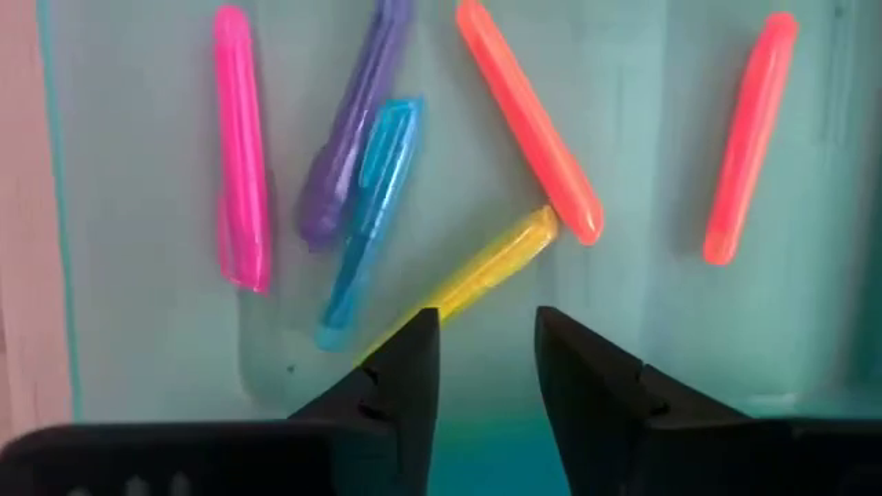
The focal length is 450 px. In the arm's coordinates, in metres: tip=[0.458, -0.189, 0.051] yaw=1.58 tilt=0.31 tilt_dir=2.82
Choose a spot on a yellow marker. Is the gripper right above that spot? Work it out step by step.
Yellow marker: at (483, 273)
Where the gripper would land: (467, 291)
Error right in the picture ≈ 0.005 m
Error up in the picture ≈ 0.006 m
Picture right, in the arm's axes = (cos(yaw), sin(yaw)) = (cos(1.58), sin(1.58)) = (-0.009, 1.000)
Picture up, in the arm's axes = (-sin(yaw), cos(yaw)) = (-1.000, -0.009)
Move = error right · picture right + error up · picture up = 0.005 · (-0.009, 1.000) + 0.006 · (-1.000, -0.009) = (-0.006, 0.005) m
New position = tip + move = (0.458, -0.189) + (-0.006, 0.005) = (0.452, -0.184) m
Distance to move = √((-0.006)² + 0.005²) = 0.008 m
Lined up (within 0.02 m)? 0.008 < 0.02, so yes
